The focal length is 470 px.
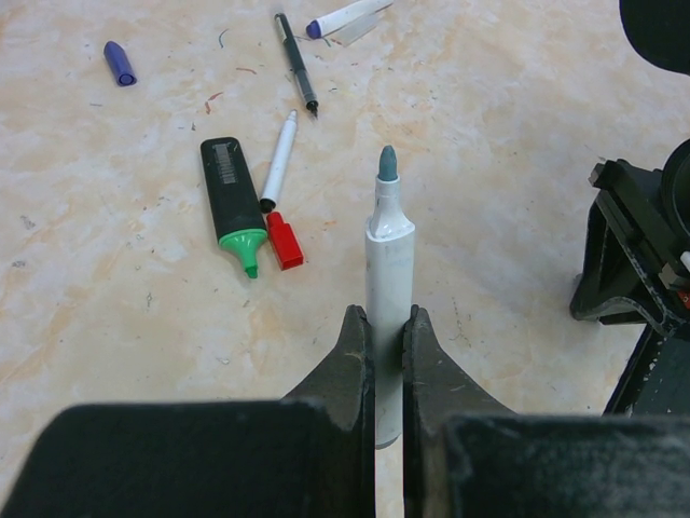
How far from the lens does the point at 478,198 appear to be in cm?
31.6

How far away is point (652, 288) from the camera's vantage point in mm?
175

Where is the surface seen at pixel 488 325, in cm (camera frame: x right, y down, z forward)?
(8.6, 4.0, 27.1)

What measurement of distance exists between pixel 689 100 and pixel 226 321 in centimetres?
44.9

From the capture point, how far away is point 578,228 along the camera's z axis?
314 mm

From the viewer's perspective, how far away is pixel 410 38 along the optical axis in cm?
38.8

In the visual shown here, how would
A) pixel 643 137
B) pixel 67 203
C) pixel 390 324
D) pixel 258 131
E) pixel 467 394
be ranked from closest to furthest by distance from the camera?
pixel 467 394
pixel 390 324
pixel 67 203
pixel 258 131
pixel 643 137

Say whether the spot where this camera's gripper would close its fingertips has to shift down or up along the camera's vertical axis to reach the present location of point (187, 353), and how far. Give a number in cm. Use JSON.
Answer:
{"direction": "down", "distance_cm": 2.9}

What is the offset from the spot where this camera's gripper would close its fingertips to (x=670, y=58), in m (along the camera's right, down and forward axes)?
(0.073, -0.074, -0.032)

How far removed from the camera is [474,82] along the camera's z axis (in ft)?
1.220

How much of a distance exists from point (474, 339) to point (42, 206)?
0.255 m

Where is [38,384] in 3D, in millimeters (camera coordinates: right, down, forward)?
(-143, 59, 232)

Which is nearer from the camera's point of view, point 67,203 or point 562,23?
point 67,203

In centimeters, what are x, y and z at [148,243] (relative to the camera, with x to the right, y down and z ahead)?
(-10.9, -0.9, 27.2)

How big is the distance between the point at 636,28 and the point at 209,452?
0.491 ft

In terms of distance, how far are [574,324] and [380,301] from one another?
0.689ft

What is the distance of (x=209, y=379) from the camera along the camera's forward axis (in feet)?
0.791

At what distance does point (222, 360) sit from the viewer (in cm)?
24.6

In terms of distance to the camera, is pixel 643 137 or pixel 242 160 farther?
pixel 643 137

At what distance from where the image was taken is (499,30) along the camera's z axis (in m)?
0.410

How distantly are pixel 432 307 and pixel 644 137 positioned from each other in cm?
25.7

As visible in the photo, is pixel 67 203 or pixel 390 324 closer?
pixel 390 324

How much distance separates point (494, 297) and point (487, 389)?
5.8 cm

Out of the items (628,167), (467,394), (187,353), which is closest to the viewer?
(467,394)

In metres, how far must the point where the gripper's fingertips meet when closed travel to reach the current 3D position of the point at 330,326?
0.116

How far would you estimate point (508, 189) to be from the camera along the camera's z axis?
1.058 ft

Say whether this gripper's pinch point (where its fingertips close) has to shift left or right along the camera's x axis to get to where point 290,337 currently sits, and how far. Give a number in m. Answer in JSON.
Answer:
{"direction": "left", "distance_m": 0.044}
